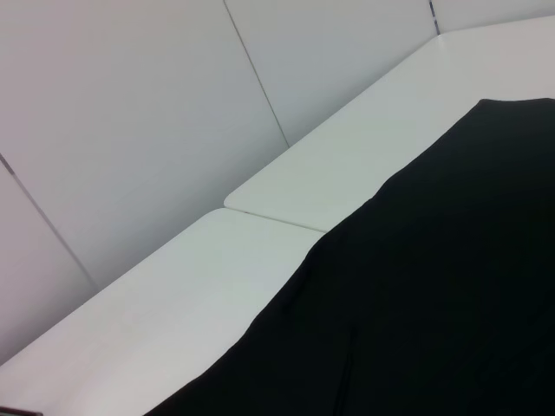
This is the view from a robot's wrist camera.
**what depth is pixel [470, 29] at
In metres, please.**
0.959 metres

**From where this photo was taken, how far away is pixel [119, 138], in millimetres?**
761 millimetres

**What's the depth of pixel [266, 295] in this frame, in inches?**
21.4 inches

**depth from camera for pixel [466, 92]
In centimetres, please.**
75.6 centimetres

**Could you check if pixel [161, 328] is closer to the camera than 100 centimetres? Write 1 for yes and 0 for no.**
1

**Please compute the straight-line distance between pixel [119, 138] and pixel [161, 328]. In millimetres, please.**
316 millimetres

